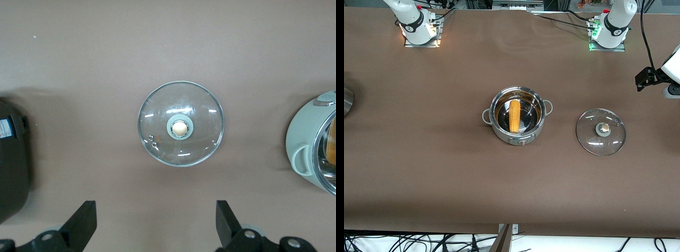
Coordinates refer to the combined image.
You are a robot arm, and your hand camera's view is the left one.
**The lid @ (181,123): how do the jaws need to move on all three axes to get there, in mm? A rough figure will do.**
right: 40 mm, then up: 42 mm, then forward: 374 mm

